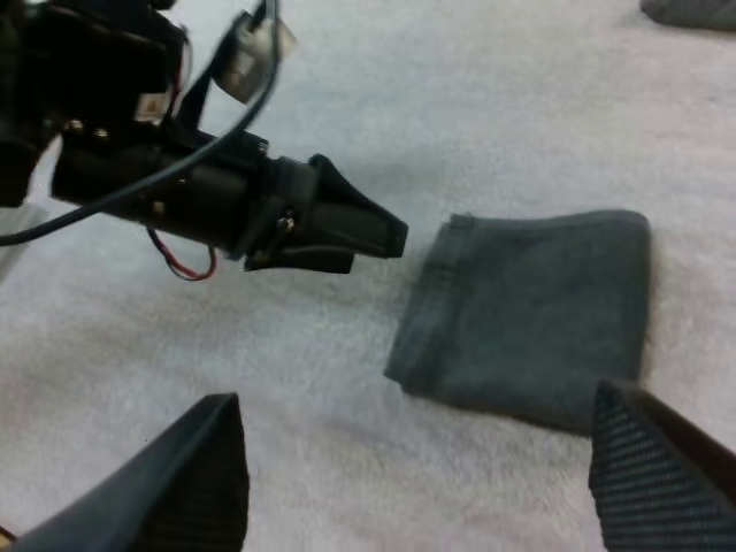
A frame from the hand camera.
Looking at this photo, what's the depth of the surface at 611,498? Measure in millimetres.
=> 109 mm
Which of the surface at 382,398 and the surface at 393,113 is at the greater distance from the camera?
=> the surface at 393,113
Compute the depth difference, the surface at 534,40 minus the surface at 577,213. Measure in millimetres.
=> 102 mm
